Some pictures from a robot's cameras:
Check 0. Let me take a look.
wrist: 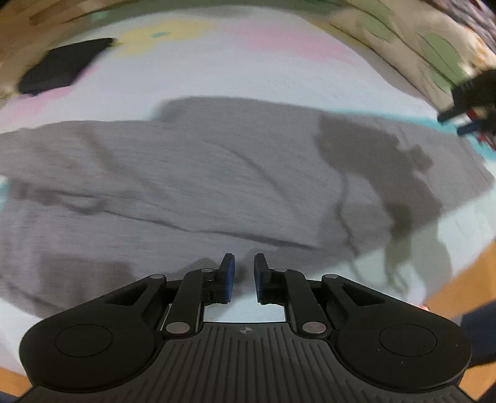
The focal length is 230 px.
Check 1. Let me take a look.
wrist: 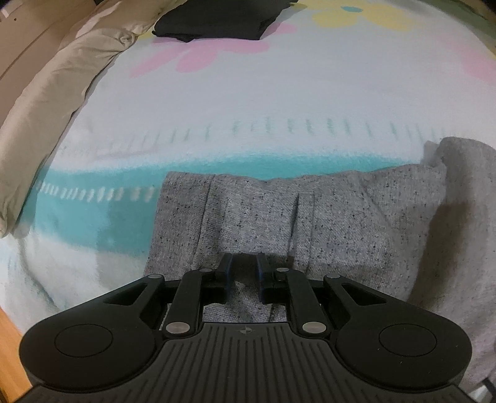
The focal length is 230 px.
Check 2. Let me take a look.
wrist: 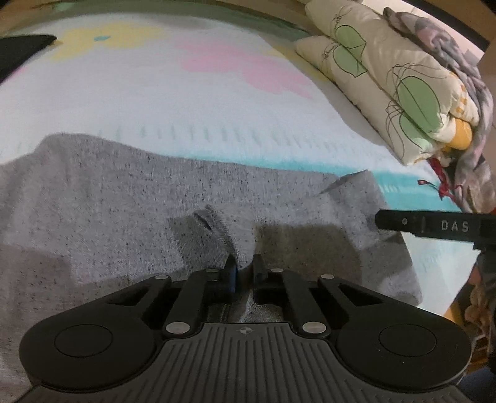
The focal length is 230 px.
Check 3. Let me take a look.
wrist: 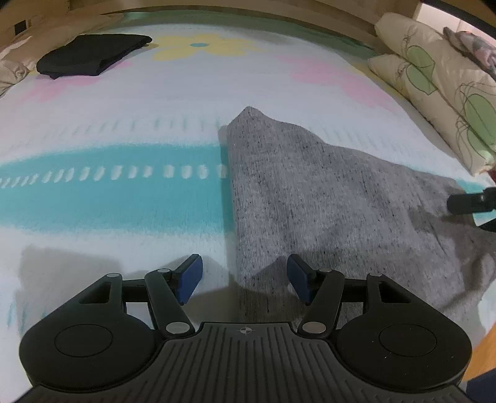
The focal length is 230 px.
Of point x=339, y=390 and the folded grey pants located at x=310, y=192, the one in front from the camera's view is point x=339, y=390.
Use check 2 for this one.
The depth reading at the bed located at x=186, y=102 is 282 mm.
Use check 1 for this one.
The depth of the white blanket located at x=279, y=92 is 254 mm.
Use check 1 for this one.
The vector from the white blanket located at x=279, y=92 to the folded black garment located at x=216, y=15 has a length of 263 mm.
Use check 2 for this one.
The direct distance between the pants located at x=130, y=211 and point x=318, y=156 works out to 255 mm.
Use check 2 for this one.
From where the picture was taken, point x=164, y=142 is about 233 mm away.
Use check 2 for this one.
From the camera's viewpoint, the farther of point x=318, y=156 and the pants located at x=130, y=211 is point x=318, y=156.
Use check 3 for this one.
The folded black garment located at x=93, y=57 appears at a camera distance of 326 mm.
